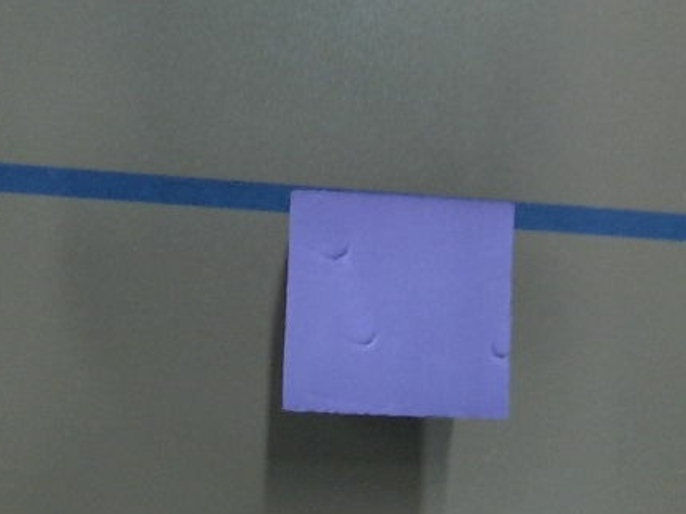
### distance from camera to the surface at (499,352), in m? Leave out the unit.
0.197

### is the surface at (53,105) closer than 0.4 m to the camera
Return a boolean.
true

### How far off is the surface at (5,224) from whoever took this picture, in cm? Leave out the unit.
24.8

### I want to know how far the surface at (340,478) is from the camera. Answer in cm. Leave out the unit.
25.1

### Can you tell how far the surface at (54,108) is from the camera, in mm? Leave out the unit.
252

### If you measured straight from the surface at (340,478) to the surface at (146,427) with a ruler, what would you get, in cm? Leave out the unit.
6.9

